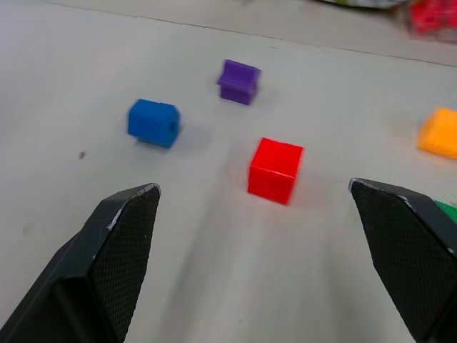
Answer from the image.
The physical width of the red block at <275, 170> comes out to 2.9 centimeters.
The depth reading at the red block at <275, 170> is 16.7 centimeters.
